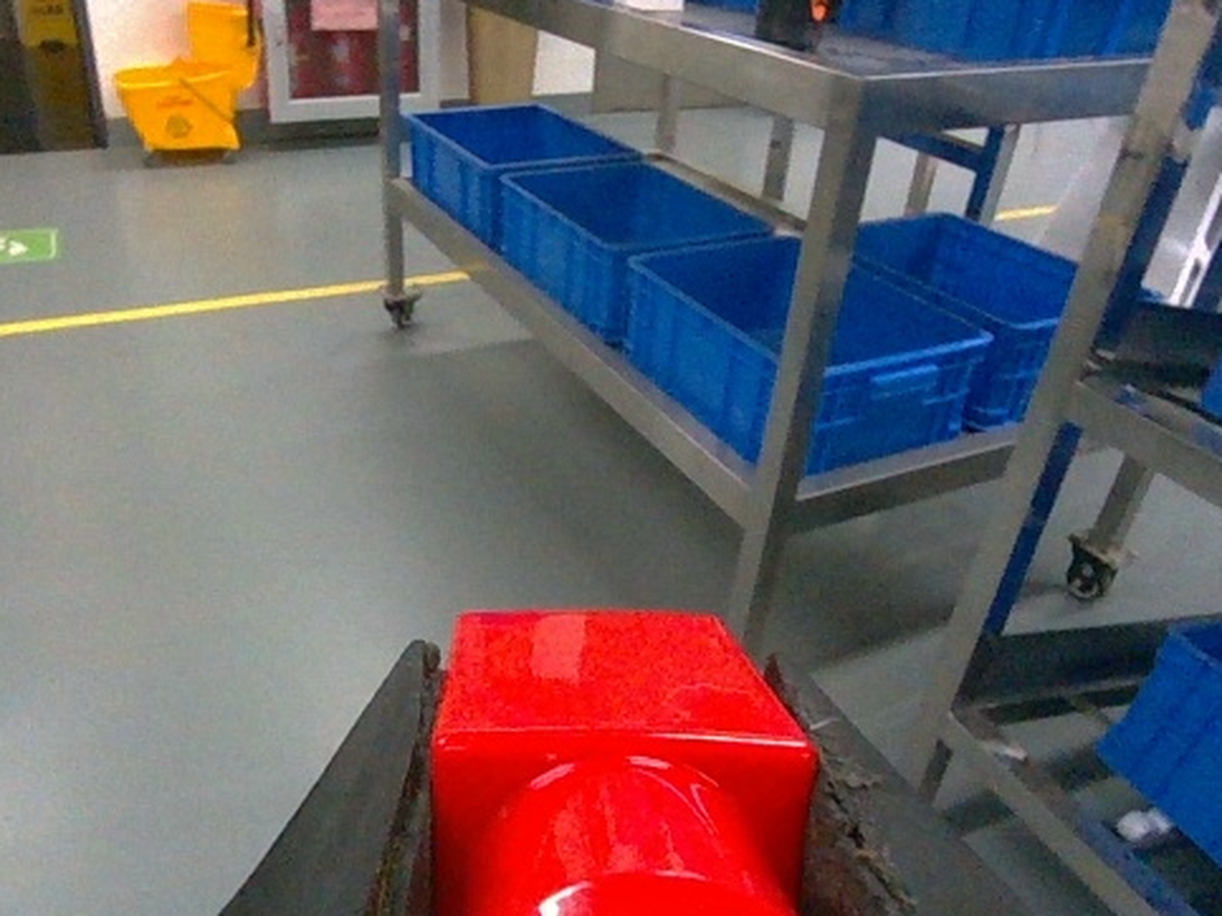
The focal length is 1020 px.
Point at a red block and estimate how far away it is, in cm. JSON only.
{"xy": [623, 773], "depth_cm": 8.1}
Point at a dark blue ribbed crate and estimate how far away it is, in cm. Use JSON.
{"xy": [876, 365], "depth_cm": 125.5}
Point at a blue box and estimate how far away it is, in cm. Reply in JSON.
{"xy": [1203, 740], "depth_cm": 98.4}
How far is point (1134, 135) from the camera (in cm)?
82.9
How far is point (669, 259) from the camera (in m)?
1.586
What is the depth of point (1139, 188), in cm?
83.5
